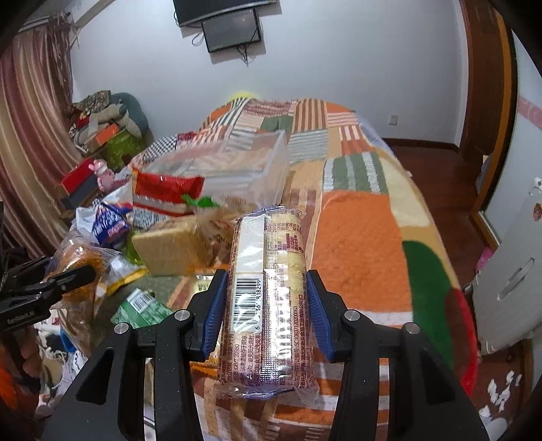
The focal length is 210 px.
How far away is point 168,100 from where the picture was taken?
4.628 feet

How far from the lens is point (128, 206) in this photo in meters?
0.259

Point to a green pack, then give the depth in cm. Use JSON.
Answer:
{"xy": [142, 305], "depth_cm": 15.5}

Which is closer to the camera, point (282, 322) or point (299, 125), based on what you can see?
point (282, 322)

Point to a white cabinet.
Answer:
(508, 271)

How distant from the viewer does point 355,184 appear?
284 mm

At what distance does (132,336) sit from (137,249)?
0.514ft

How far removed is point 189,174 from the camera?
1.459 feet

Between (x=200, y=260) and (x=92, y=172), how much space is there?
1232 mm

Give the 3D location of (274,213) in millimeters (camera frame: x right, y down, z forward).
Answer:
(6, -8, 138)

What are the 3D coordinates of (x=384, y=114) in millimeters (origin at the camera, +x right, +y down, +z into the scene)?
(1017, -945, 1386)

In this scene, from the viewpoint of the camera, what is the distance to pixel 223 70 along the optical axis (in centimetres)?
125.6

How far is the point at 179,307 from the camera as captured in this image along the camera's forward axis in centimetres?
17.5

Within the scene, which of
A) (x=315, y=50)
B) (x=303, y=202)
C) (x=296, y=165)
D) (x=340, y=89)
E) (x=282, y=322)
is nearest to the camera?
(x=282, y=322)

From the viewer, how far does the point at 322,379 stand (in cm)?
11.5

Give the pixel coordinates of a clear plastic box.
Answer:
(244, 163)

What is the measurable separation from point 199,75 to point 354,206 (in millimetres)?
1660

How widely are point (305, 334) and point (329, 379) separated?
0.213 ft

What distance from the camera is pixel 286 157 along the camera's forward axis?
341 millimetres

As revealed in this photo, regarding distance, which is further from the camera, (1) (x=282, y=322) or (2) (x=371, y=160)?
(2) (x=371, y=160)
